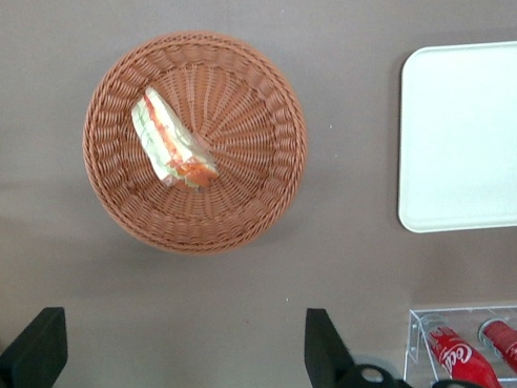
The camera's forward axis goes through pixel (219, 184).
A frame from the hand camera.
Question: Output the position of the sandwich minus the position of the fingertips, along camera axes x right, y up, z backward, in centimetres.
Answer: (-4.3, 10.2, -31.7)

